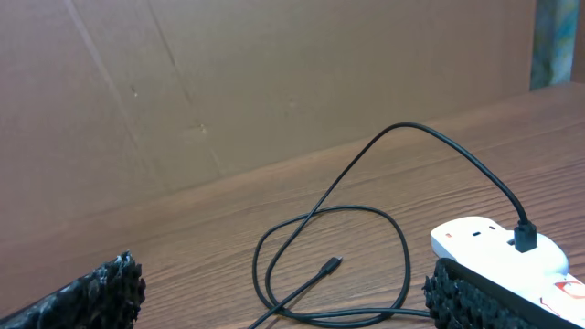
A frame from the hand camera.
Camera-to-spot at pixel column 93, row 175 range in centimeters? Digits only. 65.1
Tell me the distance from the camera to the spot at pixel column 239, row 206. [centimeters] Digits only. 52.6
Work out whether the spot at pixel column 47, row 283 or the spot at pixel column 430, row 41 is the more distant one. spot at pixel column 430, row 41
